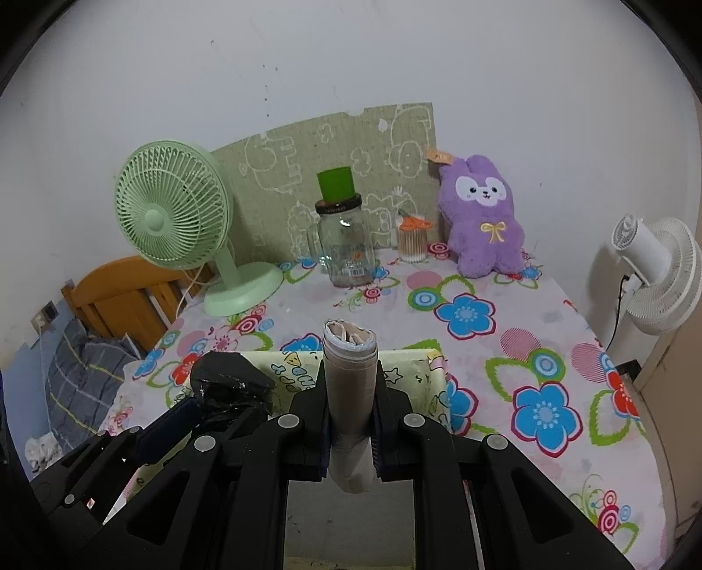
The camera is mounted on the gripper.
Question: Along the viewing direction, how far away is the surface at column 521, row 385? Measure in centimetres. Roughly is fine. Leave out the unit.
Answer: 23

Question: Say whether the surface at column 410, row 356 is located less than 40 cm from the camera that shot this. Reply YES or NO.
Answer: YES

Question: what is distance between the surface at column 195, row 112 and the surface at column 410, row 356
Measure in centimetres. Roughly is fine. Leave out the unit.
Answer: 61

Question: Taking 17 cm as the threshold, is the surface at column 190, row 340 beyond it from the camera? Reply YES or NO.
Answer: YES

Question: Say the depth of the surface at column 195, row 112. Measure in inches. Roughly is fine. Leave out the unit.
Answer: 16

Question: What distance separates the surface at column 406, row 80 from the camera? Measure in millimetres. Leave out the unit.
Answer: 353

